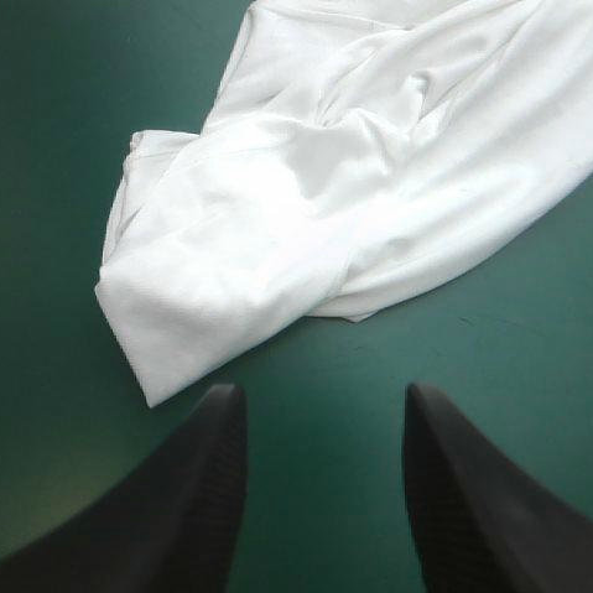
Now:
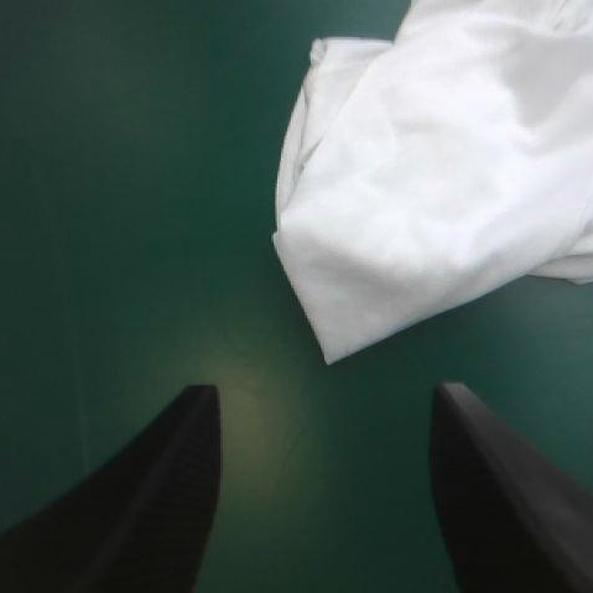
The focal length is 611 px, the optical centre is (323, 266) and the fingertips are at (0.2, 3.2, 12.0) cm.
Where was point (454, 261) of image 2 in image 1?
[252, 301]
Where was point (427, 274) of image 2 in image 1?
[230, 312]
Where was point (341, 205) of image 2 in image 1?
[156, 259]
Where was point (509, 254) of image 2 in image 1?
[294, 294]
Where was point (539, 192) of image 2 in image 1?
[314, 245]
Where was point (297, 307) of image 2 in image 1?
[120, 354]
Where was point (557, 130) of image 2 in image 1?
[329, 200]
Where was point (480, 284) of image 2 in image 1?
[275, 320]
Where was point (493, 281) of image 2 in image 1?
[285, 318]
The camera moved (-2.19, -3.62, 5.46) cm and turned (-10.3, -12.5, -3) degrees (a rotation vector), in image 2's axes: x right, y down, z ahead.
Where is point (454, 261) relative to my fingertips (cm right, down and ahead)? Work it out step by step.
Match in image 1: (252, 301)
Lens distortion: small
With the camera's turn undone = (252, 301) rotated by (10.3, 12.5, 3) degrees = (387, 190)
Disparity in y = 190 - 261 = -71 px
Pixels from centre = 190 - 266 = -76 px
Depth = (focal length × move down - pixels from centre × move ahead) / disparity = (611 × (-3.62) - (-76) × 5.46) / (-71) = (-2211.82 - (-414.96)) / (-71) = -1796.86 / (-71) = 25.3 cm
Right of the camera = (x - centre x) × depth / focal length = (454 - 323) × 25.3 / 611 = 5.4 cm
Down from the camera = (y - centre y) × depth / focal length = (261 - 266) × 25.3 / 611 = -0.2 cm
From the fingertips = (right, down, depth) - fingertips = (5.4, -0.2, 25.3) - (0.2, 3.2, 12.0) = (5.2, -3.4, 13.3) cm
Between the fingers? no
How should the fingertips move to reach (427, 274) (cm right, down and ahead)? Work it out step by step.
Match in image 1: (230, 312)
Lens distortion: small
With the camera's turn undone = (230, 312) rotated by (10.3, 12.5, 3) degrees = (365, 200)
Disparity in y = 200 - 274 = -74 px
Pixels from centre = 200 - 266 = -66 px
Depth = (focal length × move down - pixels from centre × move ahead) / disparity = (611 × (-3.62) - (-66) × 5.46) / (-74) = (-2211.82 - (-360.36)) / (-74) = -1851.46 / (-74) = 25.0 cm
Right of the camera = (x - centre x) × depth / focal length = (427 - 323) × 25.0 / 611 = 4.3 cm
Down from the camera = (y - centre y) × depth / focal length = (274 - 266) × 25.0 / 611 = 0.3 cm
From the fingertips = (right, down, depth) - fingertips = (4.3, 0.3, 25.0) - (0.2, 3.2, 12.0) = (4.1, -2.9, 13.0) cm
Between the fingers? no
